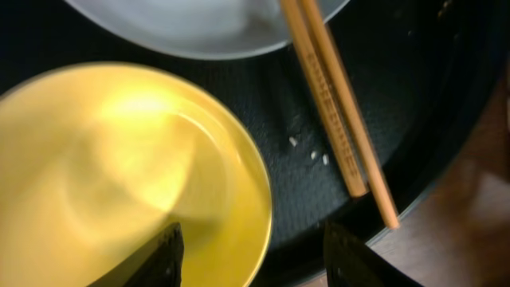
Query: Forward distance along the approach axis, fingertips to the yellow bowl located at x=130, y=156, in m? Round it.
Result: 0.05 m from the fingertips.
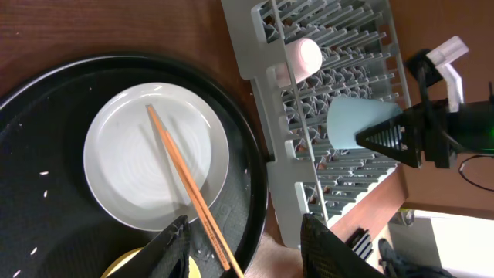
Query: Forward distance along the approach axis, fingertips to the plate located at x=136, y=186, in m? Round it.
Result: 0.18 m from the fingertips.
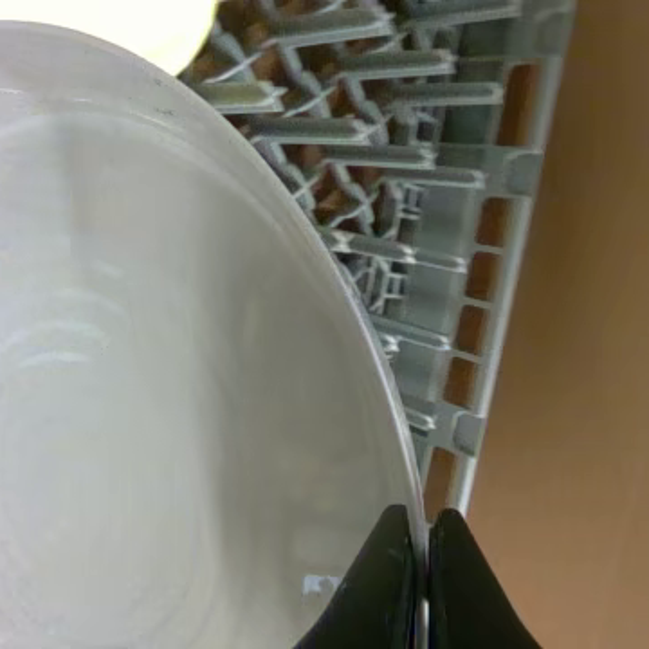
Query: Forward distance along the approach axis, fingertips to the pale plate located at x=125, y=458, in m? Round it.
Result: 0.04 m from the fingertips.
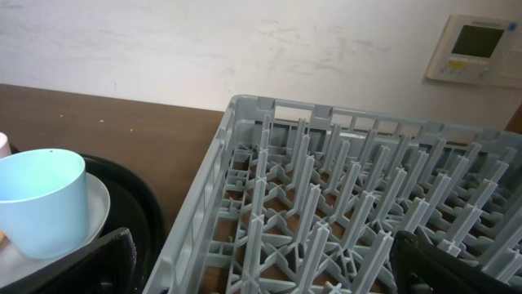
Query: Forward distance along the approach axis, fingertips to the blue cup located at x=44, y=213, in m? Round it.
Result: 0.10 m from the fingertips.
